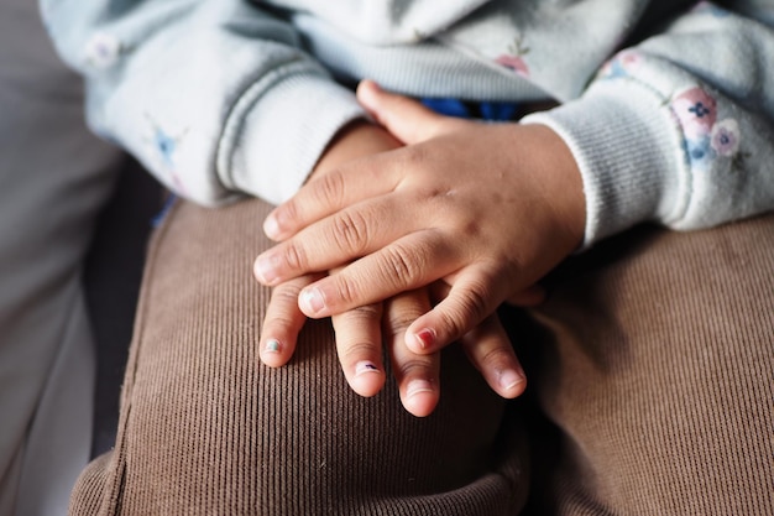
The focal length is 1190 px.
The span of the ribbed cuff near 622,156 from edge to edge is 2.5in.
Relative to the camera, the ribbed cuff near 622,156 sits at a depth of 20.4in.
